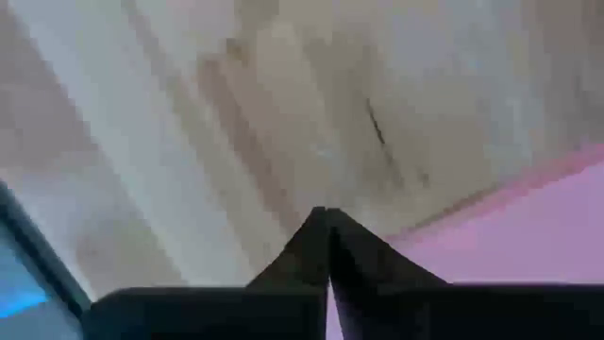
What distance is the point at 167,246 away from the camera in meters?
0.13

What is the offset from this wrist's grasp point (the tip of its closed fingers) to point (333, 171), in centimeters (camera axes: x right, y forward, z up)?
(0.1, 0.6, 1.9)

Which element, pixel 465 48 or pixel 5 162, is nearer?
pixel 465 48

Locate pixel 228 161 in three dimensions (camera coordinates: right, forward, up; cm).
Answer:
(-2.8, 11.8, 0.4)

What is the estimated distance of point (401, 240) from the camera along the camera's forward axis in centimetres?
12.0

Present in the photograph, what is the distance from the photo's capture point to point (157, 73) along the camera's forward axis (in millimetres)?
112

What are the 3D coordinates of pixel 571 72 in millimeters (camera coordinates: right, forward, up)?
(86, 97, 32)

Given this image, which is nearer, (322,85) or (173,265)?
(322,85)

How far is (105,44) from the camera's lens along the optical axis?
0.11 metres

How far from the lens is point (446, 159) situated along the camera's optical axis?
109 millimetres

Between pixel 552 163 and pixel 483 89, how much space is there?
0.04m

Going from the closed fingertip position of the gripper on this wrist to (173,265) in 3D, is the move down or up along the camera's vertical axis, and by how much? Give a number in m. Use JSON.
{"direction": "down", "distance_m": 0.023}

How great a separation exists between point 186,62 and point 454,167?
0.10 metres

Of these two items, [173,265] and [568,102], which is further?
[173,265]

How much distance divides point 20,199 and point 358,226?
0.15 meters

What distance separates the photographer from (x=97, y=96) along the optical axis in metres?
0.12

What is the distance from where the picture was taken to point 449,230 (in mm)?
116

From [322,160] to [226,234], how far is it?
51 mm

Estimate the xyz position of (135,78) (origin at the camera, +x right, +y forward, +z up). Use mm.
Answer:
(-62, 113, 35)

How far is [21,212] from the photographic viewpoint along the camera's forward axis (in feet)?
0.45

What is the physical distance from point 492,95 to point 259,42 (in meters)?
0.08

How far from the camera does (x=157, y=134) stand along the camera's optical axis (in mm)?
118

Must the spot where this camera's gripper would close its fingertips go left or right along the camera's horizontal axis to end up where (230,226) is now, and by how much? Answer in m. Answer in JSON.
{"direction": "left", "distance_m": 0.040}

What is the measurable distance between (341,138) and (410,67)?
0.03m

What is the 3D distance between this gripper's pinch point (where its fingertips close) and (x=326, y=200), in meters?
0.01
